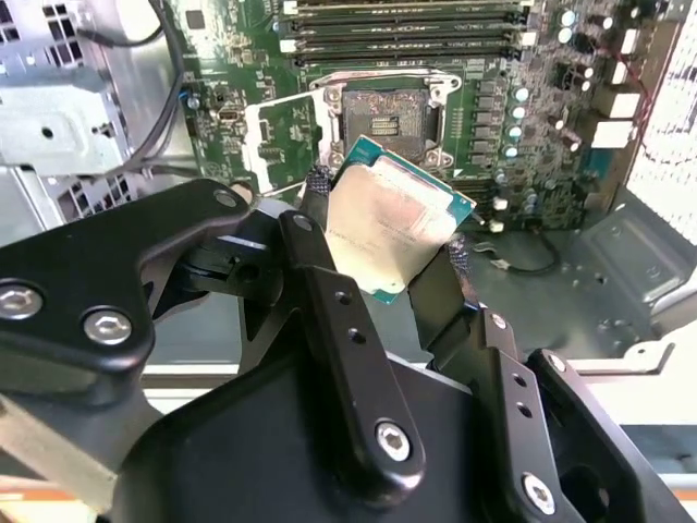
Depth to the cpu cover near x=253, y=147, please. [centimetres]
27 cm
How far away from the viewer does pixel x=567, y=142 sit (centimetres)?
31 cm
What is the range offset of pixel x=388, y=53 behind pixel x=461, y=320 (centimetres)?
15 cm
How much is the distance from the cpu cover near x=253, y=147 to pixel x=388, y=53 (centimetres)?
11 cm
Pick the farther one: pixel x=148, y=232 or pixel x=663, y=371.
pixel x=663, y=371
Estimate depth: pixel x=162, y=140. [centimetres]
33 cm
